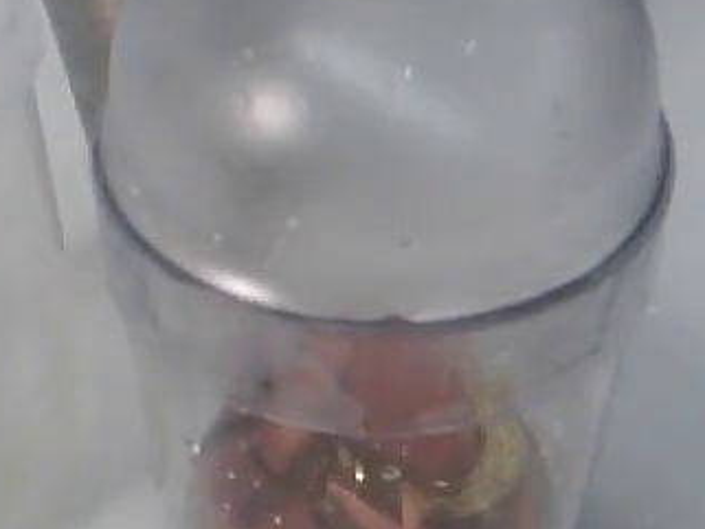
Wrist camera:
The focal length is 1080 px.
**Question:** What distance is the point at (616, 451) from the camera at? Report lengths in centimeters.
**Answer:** 31 cm, roughly.

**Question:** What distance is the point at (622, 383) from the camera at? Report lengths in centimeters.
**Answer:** 33 cm, roughly.

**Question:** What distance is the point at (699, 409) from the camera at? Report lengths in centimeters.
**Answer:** 32 cm, roughly.

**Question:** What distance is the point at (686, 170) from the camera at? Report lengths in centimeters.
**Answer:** 40 cm, roughly.

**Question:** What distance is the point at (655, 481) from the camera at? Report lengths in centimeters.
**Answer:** 30 cm, roughly.

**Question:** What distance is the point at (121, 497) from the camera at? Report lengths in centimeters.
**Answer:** 30 cm, roughly.

